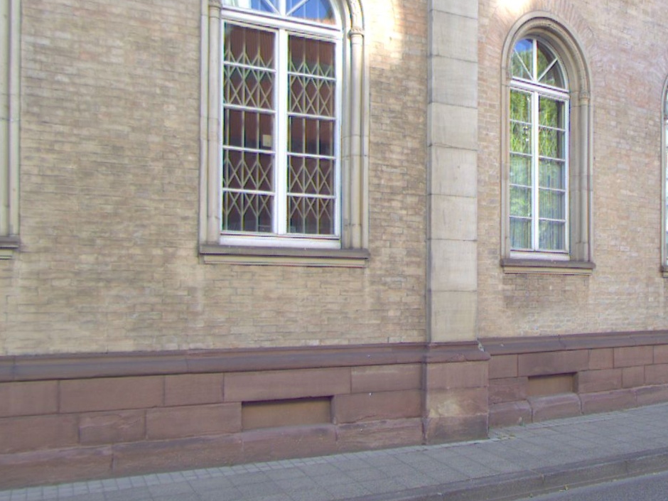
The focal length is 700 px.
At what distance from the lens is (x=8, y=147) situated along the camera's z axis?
5.70 metres

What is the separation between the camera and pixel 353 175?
6685mm

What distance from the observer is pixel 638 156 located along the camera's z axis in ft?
29.3

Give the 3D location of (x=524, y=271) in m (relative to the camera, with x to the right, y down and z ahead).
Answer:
(2.22, 0.24, 7.90)

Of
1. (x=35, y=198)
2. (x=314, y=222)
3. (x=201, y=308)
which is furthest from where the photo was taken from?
(x=314, y=222)

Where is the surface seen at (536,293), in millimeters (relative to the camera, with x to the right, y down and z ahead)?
(2386, 476, 7960)

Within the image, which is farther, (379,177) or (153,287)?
(379,177)

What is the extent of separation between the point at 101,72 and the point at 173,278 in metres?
1.67

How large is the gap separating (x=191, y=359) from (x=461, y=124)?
336 centimetres

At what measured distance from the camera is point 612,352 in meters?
8.49

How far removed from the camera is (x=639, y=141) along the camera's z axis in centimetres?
902

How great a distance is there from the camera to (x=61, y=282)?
5.82 metres

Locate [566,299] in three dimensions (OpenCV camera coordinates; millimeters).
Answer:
(2825, 567, 8215)

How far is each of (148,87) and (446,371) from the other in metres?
3.63

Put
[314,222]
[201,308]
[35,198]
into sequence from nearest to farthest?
[35,198], [201,308], [314,222]

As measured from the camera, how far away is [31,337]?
18.9ft

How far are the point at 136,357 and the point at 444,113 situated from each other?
3.61 meters

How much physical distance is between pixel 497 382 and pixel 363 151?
288 centimetres

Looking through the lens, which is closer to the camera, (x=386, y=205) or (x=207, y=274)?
(x=207, y=274)

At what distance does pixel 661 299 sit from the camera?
9.17 meters

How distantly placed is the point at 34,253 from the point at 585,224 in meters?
6.03

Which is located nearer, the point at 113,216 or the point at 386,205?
the point at 113,216

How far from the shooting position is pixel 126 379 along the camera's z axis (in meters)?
5.83
